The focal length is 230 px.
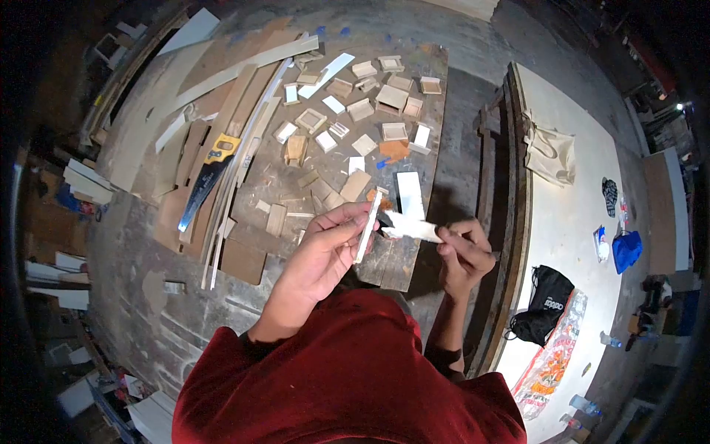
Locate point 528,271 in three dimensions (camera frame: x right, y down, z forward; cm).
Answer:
(67.2, 20.0, 71.3)

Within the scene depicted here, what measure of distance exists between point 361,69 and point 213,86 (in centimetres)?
65.4

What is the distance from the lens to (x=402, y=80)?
0.80m

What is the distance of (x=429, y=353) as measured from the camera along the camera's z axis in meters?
0.39

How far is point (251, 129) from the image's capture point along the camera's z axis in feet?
2.43

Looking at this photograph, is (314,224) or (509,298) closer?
(314,224)

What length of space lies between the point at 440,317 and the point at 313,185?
0.56 metres

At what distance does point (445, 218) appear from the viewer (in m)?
1.42

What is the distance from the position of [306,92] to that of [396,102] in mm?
355

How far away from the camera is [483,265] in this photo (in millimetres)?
253

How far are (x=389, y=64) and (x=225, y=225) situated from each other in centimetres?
91.6

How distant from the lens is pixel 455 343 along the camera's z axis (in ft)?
1.10

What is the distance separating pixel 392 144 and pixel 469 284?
60.9 centimetres

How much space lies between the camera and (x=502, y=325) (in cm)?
71.7

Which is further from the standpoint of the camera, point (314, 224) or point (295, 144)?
point (295, 144)

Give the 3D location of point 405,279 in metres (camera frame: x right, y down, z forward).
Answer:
(0.147, 0.186, 0.710)

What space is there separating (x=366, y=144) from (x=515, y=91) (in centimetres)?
95.7

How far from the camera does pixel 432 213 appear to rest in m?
1.43

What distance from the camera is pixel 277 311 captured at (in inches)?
10.38

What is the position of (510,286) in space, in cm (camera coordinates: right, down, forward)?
(60.7, 26.3, 75.1)
